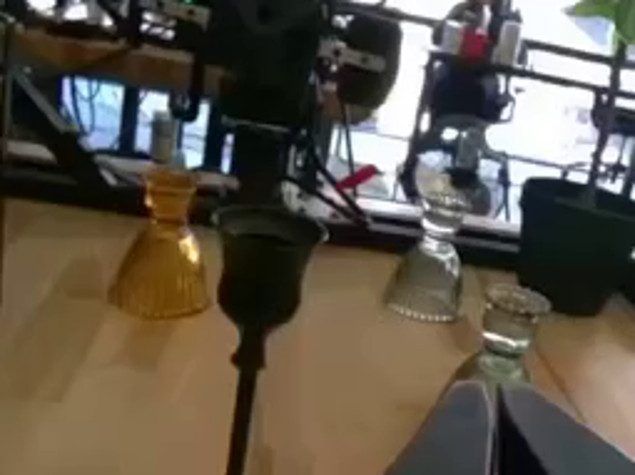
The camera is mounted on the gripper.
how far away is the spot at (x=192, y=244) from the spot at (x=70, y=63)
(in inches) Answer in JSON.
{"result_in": 47.8}
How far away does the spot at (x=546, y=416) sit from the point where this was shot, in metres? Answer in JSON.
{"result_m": 0.089}
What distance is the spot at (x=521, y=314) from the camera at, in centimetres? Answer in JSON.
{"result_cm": 43.2}
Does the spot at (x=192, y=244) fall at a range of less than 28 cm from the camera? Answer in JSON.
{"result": false}
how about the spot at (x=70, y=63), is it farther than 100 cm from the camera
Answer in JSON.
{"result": true}
